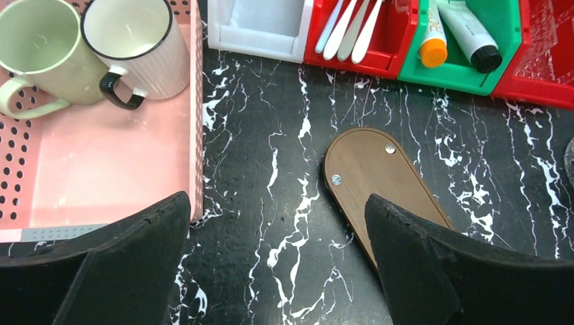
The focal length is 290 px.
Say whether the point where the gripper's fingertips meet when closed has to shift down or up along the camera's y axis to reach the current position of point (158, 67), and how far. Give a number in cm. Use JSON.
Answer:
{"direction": "up", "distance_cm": 11.9}

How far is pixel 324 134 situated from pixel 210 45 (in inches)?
7.06

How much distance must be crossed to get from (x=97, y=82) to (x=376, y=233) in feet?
1.126

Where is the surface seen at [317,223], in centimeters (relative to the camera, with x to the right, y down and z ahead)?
(4.1, 6.8, 34.1)

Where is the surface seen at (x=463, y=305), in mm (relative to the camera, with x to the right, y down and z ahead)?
(44, 34, 69)

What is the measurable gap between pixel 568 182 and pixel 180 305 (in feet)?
1.632

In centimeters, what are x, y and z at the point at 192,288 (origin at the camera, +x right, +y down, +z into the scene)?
(-9.7, 13.3, 31.6)

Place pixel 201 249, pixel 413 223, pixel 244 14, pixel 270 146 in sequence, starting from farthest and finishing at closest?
1. pixel 244 14
2. pixel 270 146
3. pixel 201 249
4. pixel 413 223

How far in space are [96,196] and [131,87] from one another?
0.131 meters

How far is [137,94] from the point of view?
0.331 m

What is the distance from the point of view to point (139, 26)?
306mm

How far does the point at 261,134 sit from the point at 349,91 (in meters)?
0.131

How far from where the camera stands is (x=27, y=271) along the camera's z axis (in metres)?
0.054

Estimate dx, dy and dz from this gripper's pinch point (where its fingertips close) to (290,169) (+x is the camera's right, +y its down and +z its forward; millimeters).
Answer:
(12, -12, 206)

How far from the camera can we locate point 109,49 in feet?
0.968

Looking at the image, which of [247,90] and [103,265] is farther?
[247,90]

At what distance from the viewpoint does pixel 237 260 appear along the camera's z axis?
12.82 inches

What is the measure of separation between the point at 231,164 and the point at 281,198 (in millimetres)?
72

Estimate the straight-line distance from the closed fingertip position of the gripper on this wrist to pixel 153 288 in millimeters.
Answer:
68

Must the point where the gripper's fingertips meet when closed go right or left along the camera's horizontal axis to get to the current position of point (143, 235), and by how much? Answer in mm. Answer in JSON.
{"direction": "left", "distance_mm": 44}

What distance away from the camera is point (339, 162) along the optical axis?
33.4 cm

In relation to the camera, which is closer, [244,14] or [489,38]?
[489,38]

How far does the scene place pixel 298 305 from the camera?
1.040 ft

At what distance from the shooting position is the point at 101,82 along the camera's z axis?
0.277 meters

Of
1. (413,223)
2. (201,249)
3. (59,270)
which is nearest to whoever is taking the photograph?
(59,270)

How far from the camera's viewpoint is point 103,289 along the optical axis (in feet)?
0.250
